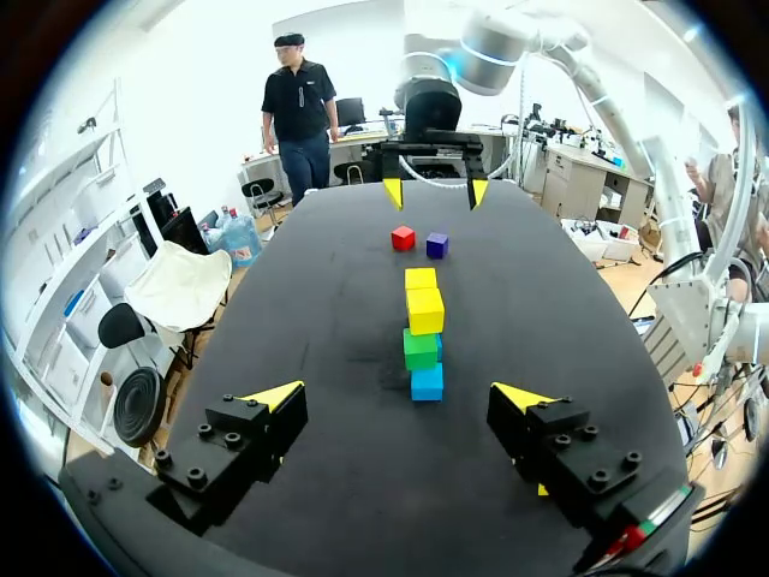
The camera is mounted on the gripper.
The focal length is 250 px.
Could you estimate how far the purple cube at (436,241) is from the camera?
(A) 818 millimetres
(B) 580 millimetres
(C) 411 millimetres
(C)
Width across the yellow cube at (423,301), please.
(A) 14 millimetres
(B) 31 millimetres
(B)
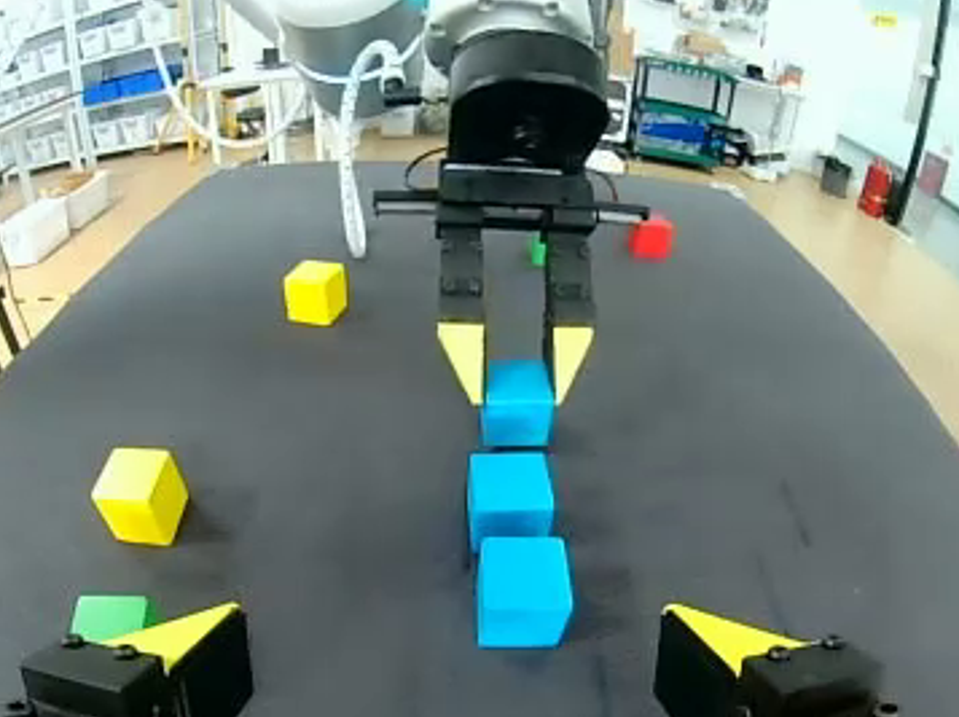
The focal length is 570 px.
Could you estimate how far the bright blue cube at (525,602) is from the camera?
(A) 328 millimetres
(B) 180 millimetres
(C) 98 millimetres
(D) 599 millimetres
(B)
